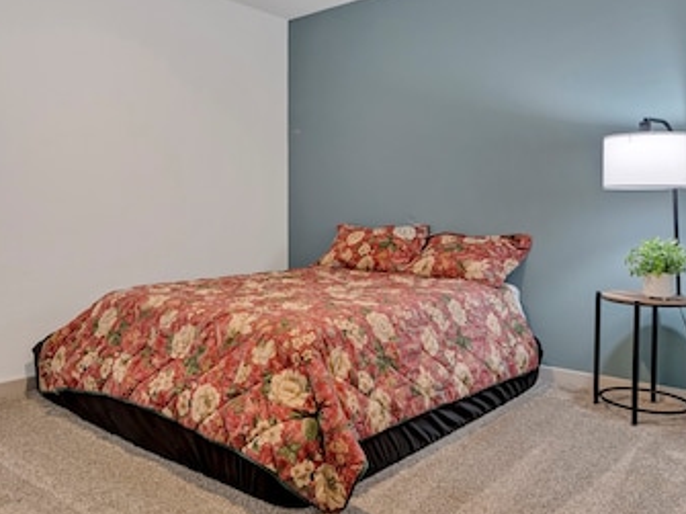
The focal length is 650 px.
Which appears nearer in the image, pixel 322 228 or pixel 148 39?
pixel 148 39

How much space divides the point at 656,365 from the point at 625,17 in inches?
66.2

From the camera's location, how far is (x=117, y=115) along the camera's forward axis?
3.56m

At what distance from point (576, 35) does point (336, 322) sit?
6.98 feet

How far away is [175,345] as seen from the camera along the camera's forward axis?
8.41 feet

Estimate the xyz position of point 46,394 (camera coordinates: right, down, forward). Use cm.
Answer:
(-144, 66, 310)

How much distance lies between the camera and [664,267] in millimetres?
2927

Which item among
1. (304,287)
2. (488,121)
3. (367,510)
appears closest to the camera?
(367,510)

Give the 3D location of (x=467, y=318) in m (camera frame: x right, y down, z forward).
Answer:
(0.56, 0.27, 3.08)

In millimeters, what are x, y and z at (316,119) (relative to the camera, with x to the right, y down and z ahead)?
(-196, -982, 4571)

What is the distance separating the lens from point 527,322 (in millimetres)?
3670

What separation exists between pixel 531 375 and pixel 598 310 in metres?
0.53

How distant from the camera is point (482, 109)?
3.82 metres

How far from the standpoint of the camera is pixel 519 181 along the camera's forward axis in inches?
146

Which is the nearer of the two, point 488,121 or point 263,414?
point 263,414

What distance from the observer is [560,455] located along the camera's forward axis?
2594 mm

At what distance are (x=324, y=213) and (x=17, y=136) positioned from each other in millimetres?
2116

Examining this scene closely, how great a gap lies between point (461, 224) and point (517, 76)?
2.94ft

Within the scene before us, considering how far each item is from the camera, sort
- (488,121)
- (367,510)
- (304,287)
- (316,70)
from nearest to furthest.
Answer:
(367,510)
(304,287)
(488,121)
(316,70)

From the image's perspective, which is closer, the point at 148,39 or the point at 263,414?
the point at 263,414

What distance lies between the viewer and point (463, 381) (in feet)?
9.51

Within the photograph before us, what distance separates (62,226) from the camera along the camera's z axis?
3.35 m

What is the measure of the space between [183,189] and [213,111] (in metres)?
0.58
